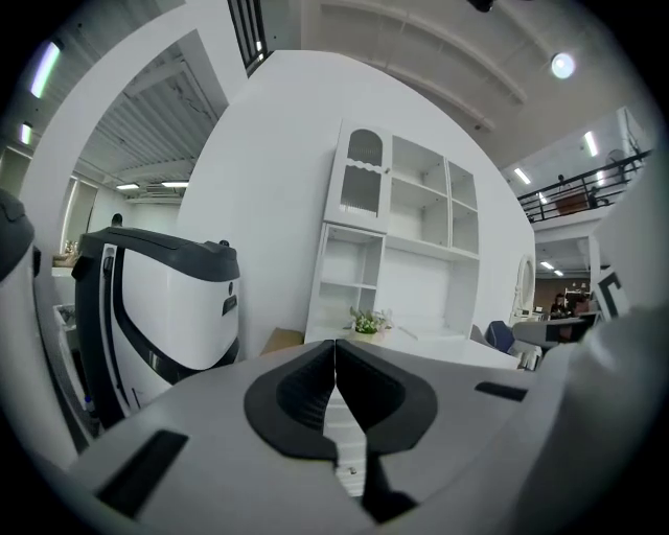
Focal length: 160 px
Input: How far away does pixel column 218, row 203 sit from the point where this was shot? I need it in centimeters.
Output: Maybe 83.7 cm.
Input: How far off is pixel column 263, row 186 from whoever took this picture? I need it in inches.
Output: 34.3 in, roughly.
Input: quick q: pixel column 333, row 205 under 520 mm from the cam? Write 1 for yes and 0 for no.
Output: 0
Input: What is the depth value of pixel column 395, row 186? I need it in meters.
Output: Approximately 0.793 m.
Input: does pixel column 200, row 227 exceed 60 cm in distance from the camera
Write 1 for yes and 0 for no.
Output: 1
